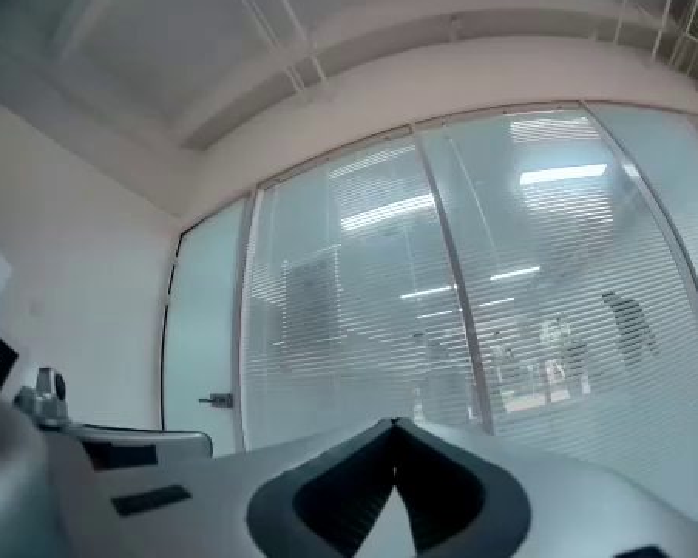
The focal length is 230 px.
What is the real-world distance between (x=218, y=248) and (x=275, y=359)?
3.281 feet

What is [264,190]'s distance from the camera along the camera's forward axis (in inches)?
64.98

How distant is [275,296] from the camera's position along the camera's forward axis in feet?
4.113

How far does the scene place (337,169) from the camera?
4.626 ft

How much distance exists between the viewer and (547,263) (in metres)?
0.743

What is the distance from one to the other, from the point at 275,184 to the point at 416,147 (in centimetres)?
96.9

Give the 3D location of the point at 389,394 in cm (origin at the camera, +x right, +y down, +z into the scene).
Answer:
(15.2, 45.7, 83.9)

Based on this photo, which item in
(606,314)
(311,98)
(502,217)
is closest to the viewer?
(606,314)

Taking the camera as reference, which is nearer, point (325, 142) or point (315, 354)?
point (315, 354)

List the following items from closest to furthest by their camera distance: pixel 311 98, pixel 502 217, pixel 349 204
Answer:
1. pixel 502 217
2. pixel 349 204
3. pixel 311 98

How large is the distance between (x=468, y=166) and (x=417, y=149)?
1.034 ft

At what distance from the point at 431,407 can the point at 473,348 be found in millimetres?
277

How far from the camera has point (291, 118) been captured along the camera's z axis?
194.7 cm

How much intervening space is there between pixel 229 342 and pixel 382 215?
1.110 m

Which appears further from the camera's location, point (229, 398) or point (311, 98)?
point (311, 98)

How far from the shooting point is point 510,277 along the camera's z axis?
79.4 cm

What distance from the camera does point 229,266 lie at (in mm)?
1519

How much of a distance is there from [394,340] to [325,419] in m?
0.467

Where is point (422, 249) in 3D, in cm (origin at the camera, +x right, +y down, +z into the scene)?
(31.8, -13.4, 99.0)

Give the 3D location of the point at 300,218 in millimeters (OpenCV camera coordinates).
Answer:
(-287, -352, 1377)

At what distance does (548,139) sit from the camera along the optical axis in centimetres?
92.4

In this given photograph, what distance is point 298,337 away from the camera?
3.631 ft

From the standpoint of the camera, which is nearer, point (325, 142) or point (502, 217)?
point (502, 217)
